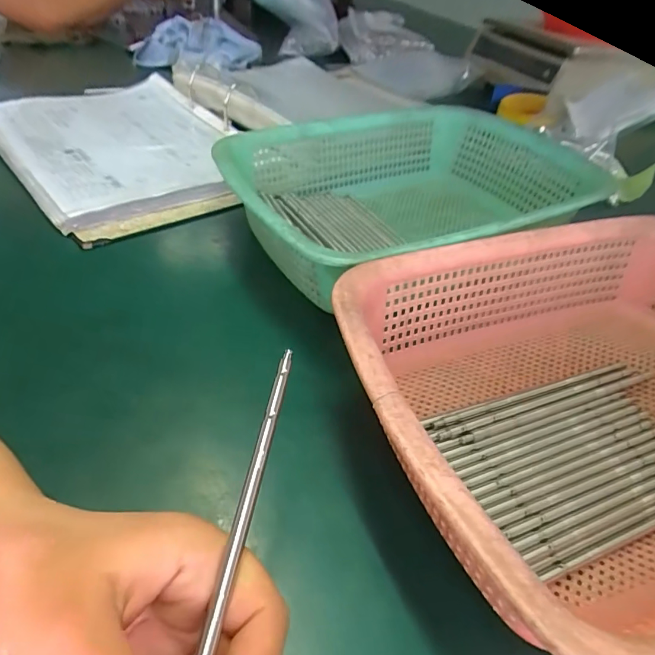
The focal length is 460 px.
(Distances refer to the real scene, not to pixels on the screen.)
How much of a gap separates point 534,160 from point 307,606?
0.421 meters

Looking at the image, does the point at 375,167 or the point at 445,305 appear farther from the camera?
the point at 375,167

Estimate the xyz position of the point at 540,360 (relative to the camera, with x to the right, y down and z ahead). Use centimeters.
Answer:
(15.1, 2.4, 32.9)

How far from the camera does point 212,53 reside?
755 millimetres

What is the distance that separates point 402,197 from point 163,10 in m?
0.778

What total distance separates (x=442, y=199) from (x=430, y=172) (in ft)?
0.143

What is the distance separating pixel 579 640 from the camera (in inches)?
5.35

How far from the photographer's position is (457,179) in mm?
511

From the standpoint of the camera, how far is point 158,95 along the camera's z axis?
602mm

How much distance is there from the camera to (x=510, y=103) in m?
0.650

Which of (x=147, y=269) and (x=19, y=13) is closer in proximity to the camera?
(x=147, y=269)

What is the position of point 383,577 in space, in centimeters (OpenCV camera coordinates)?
(2.6, 11.5, 21.4)

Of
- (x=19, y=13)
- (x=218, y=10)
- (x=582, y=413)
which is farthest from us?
(x=218, y=10)

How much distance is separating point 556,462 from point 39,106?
637mm

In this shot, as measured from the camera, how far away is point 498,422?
26.6 cm

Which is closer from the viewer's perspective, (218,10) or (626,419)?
(626,419)

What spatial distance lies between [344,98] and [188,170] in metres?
0.387

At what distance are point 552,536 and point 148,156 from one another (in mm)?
489

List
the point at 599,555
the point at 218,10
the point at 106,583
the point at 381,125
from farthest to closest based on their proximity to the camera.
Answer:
the point at 218,10 → the point at 381,125 → the point at 599,555 → the point at 106,583

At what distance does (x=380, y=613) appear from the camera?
0.204 m

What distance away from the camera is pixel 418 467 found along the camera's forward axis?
0.575ft

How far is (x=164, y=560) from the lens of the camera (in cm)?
15.2

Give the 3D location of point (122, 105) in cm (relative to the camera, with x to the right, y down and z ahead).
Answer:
(-25.5, -27.7, 57.7)
